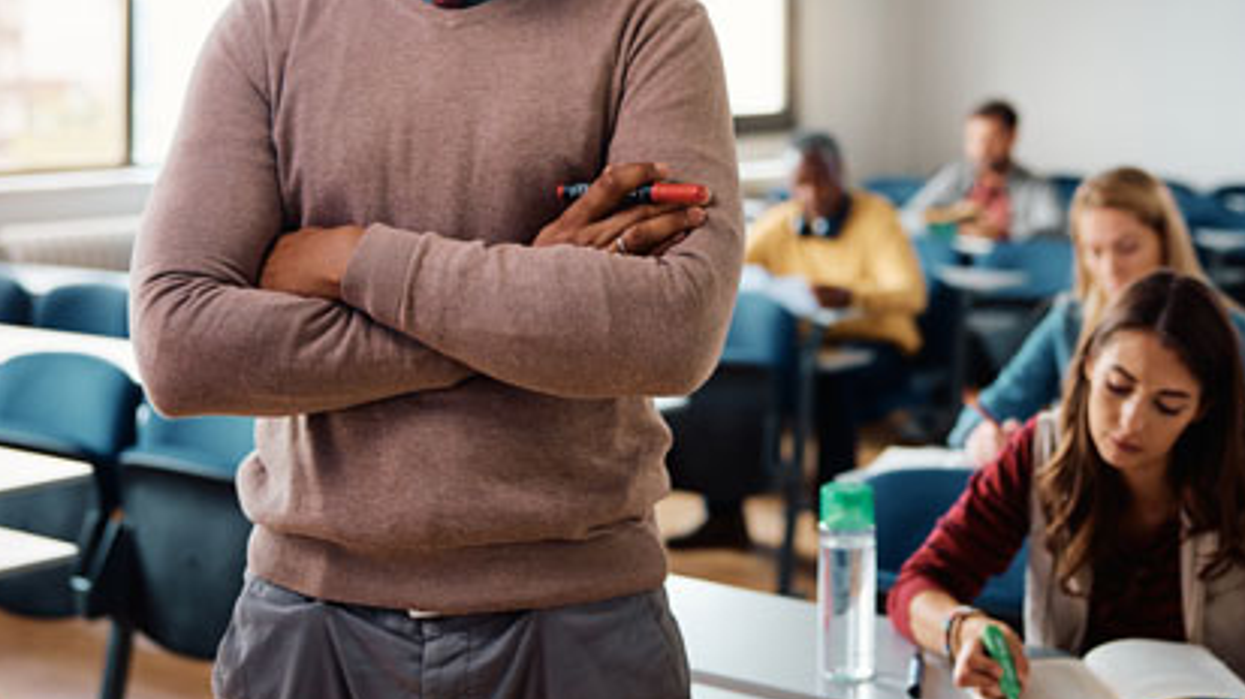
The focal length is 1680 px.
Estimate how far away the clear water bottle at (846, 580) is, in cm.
204.1
